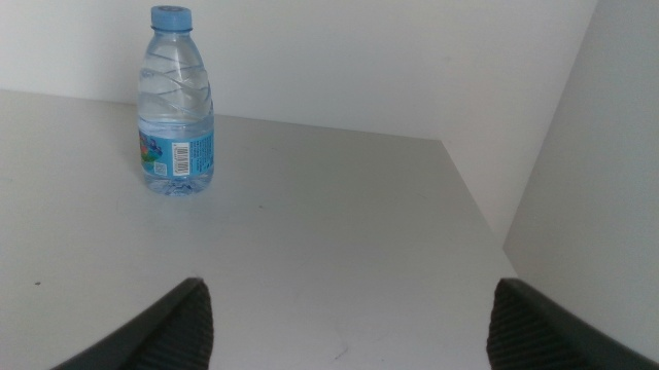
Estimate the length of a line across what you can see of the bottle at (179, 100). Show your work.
Real size ~ 6.2 cm
Edge pixels: (138, 100), (211, 100)
Apparent size = 211 - 138 = 73 px
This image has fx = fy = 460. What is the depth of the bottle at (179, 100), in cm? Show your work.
Depth = focal length * real size / apparent size = 460 * 6.2 / 73 = 39.1 cm
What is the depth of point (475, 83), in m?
0.635
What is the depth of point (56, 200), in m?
0.415
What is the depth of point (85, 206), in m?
0.414
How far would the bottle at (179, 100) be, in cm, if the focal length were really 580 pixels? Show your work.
Depth = focal length * real size / apparent size = 580 * 6.2 / 73 = 49.3 cm
